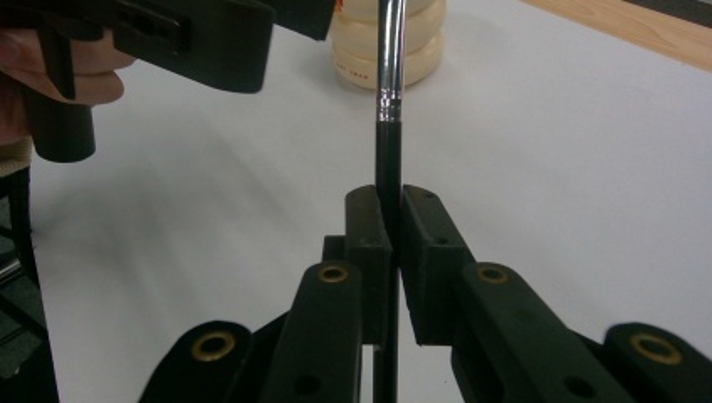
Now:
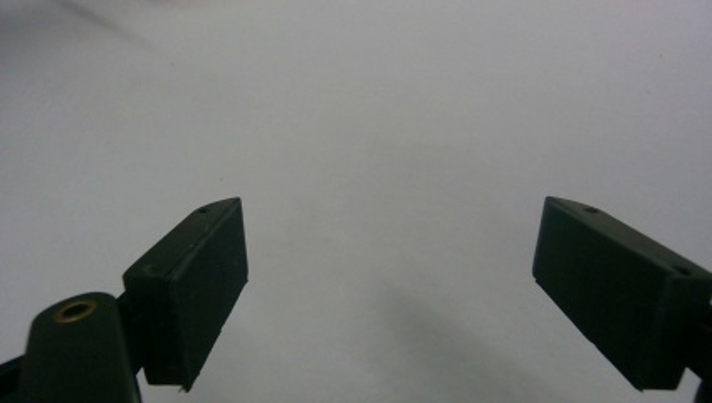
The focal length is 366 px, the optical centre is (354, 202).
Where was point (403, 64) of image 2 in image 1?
[641, 261]
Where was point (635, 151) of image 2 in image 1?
out of view
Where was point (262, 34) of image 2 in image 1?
[470, 181]
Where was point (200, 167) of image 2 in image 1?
[422, 358]
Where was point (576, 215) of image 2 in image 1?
on the gripper
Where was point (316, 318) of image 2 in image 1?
out of view
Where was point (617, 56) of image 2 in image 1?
out of view
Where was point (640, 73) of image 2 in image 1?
out of view
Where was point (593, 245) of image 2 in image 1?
on the gripper
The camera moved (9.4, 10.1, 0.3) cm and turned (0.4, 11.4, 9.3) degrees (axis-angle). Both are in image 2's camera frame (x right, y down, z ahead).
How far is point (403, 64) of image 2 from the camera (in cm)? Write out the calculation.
Same point in image 1: (641, 261)
Lens distortion: small
Without the rotation = (641, 261) rotated by (-0.4, -11.4, -9.3) degrees = (543, 220)
Disparity in y = 220 - 64 = 156 px
Pixels from centre = 220 - 202 = 18 px
Depth = (focal length * move down - pixels from centre * move ahead) / disparity = (366 * 10.1 - 18 * 0.3) / 156 = (3696.6 - 5.4) / 156 = 3691.2 / 156 = 23.7 cm
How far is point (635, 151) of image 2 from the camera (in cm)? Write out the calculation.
Same point in image 1: out of view, so can't triangulate
Depth: about 18.5 cm
